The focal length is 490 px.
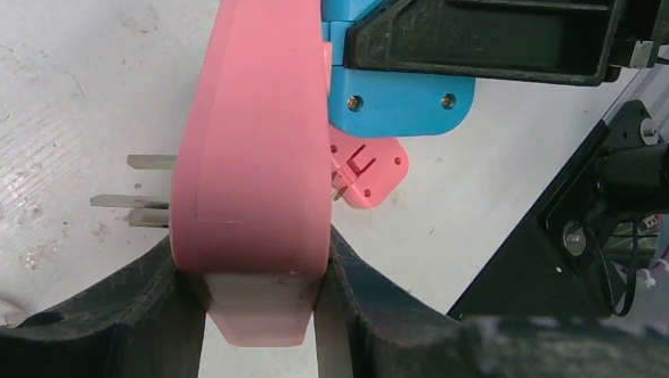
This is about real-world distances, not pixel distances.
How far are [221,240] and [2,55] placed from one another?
0.25 m

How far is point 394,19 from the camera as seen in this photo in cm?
15.8

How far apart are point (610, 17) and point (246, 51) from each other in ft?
0.39

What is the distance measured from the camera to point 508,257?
438mm

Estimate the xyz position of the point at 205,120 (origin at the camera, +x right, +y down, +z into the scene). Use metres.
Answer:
(-0.026, -0.014, 0.097)

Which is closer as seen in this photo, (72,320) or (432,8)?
(72,320)

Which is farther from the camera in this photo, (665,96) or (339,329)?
(665,96)

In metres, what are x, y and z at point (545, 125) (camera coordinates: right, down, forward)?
(0.192, -0.059, 0.475)

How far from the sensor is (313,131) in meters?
0.10

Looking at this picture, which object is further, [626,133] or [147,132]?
[626,133]

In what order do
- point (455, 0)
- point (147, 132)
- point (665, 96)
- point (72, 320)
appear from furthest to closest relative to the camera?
point (665, 96) > point (147, 132) > point (455, 0) > point (72, 320)

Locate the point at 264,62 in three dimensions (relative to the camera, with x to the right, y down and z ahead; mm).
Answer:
(-16, -29, 110)

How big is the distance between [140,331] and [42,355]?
3.1 centimetres

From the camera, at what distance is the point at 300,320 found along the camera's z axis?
133 millimetres

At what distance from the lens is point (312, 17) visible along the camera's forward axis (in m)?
0.13

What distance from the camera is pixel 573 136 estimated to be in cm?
49.5

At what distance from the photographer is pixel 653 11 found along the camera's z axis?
165 mm

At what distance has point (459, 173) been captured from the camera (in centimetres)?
41.7

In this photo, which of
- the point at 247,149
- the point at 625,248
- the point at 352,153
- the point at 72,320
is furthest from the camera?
the point at 625,248

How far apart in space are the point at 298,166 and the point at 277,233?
0.043ft

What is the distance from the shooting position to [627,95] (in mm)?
544

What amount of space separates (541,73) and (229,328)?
129 millimetres

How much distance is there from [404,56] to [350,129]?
30 millimetres
